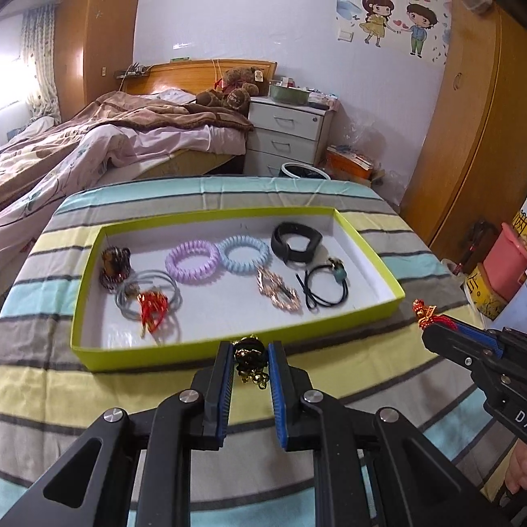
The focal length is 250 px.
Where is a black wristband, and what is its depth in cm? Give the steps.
Position in the image: (281, 247)
Edge pixels: (272, 234), (315, 252)
Size in pixels = sqrt((315 - 272)^2 + (252 - 234)^2) = 47 px
Actual size ≈ 5.1 cm
Distance = focal length * actual size / size in pixels = 250 * 5.1 / 47 = 27.1 cm
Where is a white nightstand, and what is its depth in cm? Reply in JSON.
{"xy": [288, 132], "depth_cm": 109.2}
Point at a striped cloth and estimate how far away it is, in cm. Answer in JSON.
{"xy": [270, 483], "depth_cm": 12.1}
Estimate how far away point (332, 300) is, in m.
0.231
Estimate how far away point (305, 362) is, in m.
0.186
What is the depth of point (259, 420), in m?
0.152
